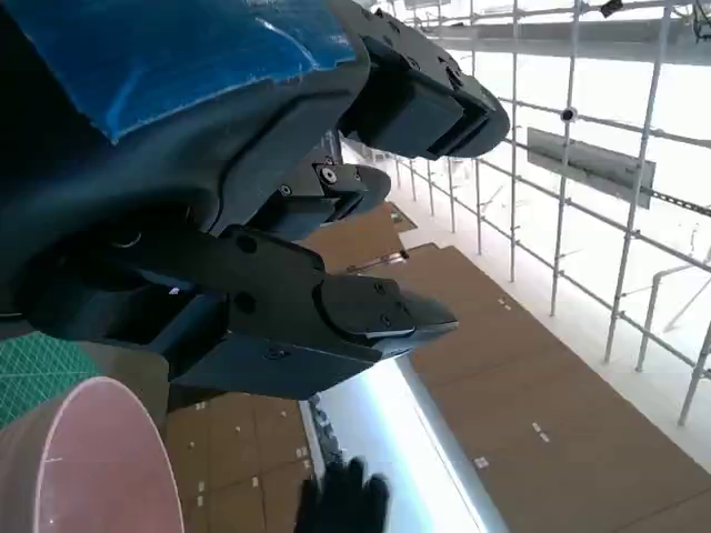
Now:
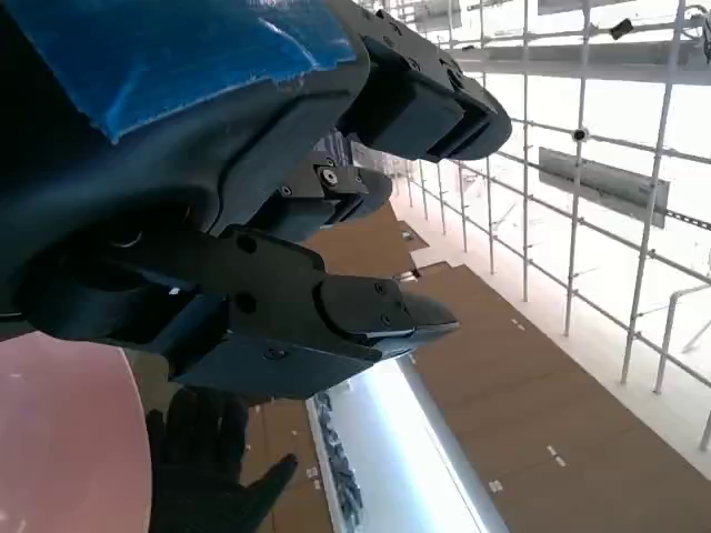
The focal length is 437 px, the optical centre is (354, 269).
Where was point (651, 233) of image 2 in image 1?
[637, 214]
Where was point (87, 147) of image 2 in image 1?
on the gripper
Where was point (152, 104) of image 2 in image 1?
on the gripper
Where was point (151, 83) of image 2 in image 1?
on the gripper
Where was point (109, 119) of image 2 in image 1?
on the gripper
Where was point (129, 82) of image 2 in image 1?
on the gripper
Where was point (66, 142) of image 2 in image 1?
on the gripper
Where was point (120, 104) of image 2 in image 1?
on the gripper
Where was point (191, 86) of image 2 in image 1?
on the gripper
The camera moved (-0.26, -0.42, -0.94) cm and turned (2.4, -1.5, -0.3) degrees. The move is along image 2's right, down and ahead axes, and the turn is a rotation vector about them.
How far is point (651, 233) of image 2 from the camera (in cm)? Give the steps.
Match in image 1: (637, 214)
Lens distortion: small
Without the rotation = (637, 214) rotated by (-2.4, 1.5, 0.3) degrees = (652, 233)
Disparity in x = 652 - 651 = 1 px, too small to triangulate
Estimated depth ≈ 271.9 cm
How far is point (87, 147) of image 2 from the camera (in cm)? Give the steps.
Match in image 1: it moves with the camera, so can't triangulate
Estimated depth ≈ 5.1 cm
